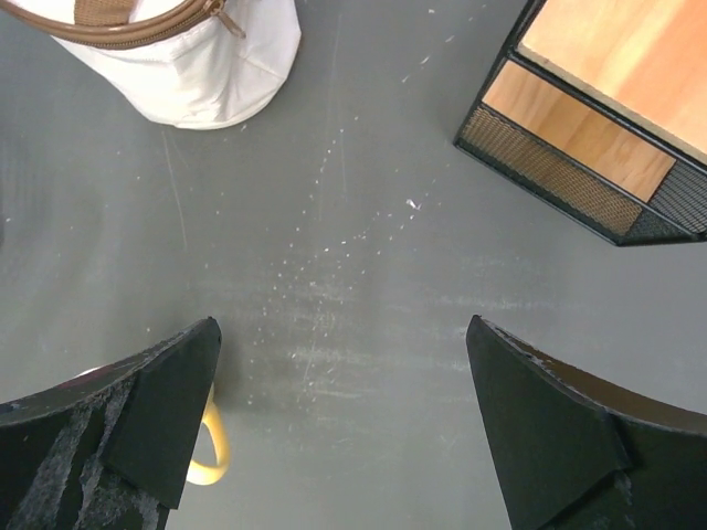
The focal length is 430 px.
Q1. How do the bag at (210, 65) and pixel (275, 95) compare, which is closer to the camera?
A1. The bag at (210, 65)

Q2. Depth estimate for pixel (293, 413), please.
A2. 373 mm

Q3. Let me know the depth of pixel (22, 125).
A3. 395 mm

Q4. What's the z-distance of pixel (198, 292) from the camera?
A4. 380 mm

